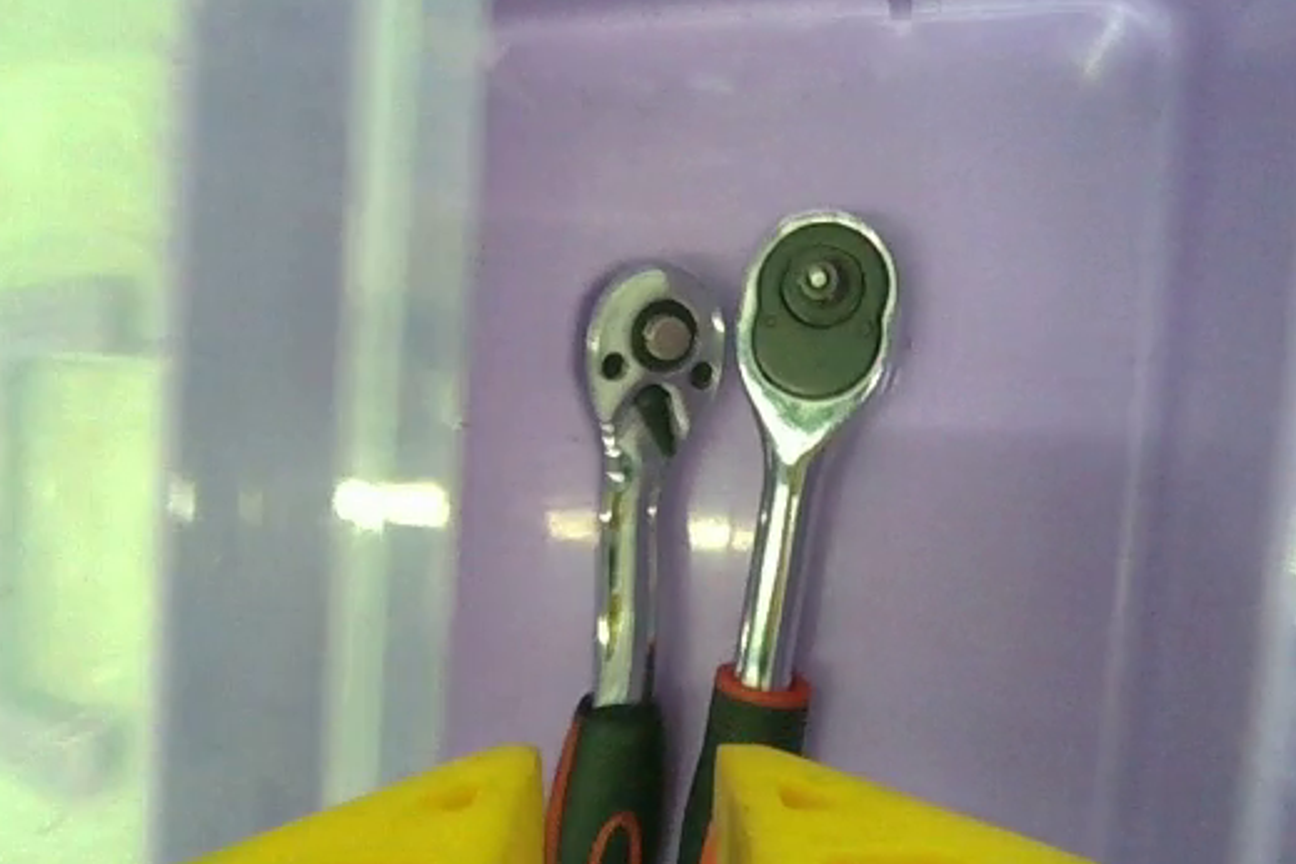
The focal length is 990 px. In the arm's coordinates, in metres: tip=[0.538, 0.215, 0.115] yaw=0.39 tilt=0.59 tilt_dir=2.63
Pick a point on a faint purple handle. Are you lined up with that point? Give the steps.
Faint purple handle: pixel (58, 742)
Where the gripper would land: (825, 611)
Error right in the picture ≈ -0.203 m
Error up in the picture ≈ -0.050 m
Picture right, in the arm's axes = (cos(yaw), sin(yaw)) = (cos(0.39), sin(0.39)) = (0.925, 0.380)
Picture up, in the arm's axes = (-sin(yaw), cos(yaw)) = (-0.380, 0.925)
Move = error right × picture right + error up × picture up = -0.203 × (0.925, 0.380) + (-0.050) × (-0.380, 0.925) = (-0.169, -0.123) m
Target = tip + move = (0.538, 0.215) + (-0.169, -0.123) = (0.369, 0.092) m
Distance to move = √((-0.169)² + (-0.123)²) = 0.209 m
Lined up (within 0.02 m)? 0.209 ≥ 0.02, so no
